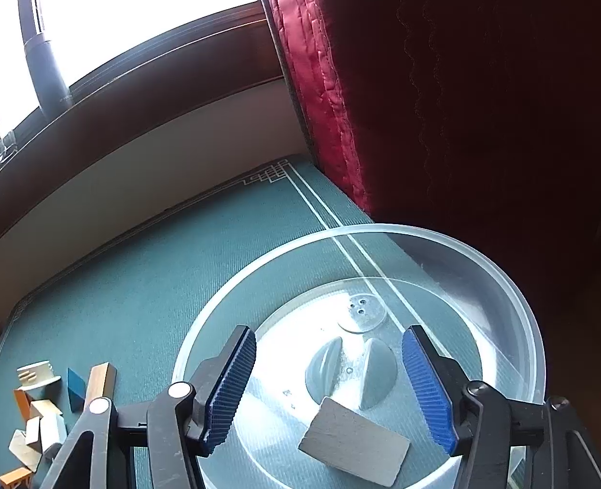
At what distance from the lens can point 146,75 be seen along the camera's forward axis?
377mm

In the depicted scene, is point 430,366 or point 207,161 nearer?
point 430,366

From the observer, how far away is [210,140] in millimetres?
479

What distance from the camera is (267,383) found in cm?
18.8

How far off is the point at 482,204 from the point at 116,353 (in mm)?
461

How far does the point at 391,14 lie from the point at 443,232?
25.3cm

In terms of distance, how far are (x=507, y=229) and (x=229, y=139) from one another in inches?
18.63

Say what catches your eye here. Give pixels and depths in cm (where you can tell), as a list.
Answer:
- clear plastic bowl [493,283]
- red curtain [426,81]: 23.7 cm
- grey slab [355,441]: 11.7 cm

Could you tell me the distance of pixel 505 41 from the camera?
0.705ft

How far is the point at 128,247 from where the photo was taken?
44.5 cm

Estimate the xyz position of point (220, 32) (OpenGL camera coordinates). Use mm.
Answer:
(-138, 340, -381)

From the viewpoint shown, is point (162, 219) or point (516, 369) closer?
point (516, 369)

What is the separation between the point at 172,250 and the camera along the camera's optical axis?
1.262 ft

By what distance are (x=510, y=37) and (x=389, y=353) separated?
35.6 centimetres

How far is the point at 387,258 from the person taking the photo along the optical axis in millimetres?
247

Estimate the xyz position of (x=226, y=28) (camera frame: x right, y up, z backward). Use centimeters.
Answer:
(-14.7, 39.6, -43.3)

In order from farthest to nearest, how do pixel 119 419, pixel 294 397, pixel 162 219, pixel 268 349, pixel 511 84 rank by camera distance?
pixel 162 219 → pixel 511 84 → pixel 268 349 → pixel 294 397 → pixel 119 419

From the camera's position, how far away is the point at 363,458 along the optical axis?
114 millimetres
